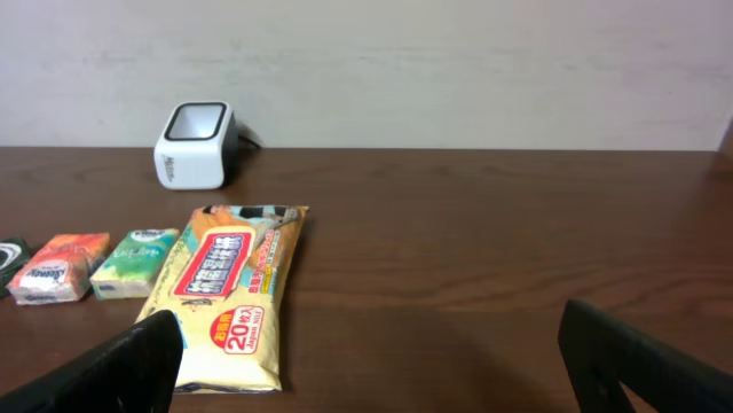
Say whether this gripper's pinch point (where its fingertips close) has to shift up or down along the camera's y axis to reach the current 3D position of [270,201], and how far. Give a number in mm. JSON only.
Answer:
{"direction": "up", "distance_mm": 39}

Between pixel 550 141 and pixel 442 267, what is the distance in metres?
0.366

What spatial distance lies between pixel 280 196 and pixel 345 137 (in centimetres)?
17.8

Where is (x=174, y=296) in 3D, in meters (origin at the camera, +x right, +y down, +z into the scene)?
(-0.139, 0.067, 0.272)

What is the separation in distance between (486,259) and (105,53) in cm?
61.0

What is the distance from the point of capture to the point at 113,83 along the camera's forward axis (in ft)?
1.887

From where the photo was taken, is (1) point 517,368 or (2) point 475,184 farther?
(2) point 475,184

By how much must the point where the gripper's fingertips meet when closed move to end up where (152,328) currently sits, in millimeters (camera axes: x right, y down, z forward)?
(-47, -7, -13)

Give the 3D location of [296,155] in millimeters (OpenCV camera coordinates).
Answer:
(-107, -79, 592)

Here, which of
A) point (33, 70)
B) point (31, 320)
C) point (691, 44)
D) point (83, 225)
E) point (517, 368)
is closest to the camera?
point (517, 368)

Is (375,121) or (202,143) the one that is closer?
(202,143)

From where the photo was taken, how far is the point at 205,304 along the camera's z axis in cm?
26.8

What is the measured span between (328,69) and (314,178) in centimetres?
16.9

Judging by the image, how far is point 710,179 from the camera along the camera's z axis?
51.0 cm

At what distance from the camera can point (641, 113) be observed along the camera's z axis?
56.8 centimetres

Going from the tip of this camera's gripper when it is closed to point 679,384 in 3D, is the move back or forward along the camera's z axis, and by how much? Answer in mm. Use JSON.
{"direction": "back", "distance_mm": 34}

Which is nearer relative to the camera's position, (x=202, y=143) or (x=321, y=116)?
(x=202, y=143)

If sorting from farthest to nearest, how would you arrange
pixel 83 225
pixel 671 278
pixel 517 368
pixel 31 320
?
pixel 83 225 → pixel 671 278 → pixel 31 320 → pixel 517 368

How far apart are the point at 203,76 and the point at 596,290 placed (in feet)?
1.898

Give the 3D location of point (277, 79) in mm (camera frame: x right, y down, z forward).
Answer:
(-130, -190, 564)

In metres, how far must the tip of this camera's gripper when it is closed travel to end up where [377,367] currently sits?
0.193

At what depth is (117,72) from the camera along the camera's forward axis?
1.860ft

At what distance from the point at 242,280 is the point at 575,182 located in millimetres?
448

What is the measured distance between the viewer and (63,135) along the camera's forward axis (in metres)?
0.624

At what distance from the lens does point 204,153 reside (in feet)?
1.545

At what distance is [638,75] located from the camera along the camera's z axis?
0.540m

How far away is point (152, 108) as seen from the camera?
0.593 metres
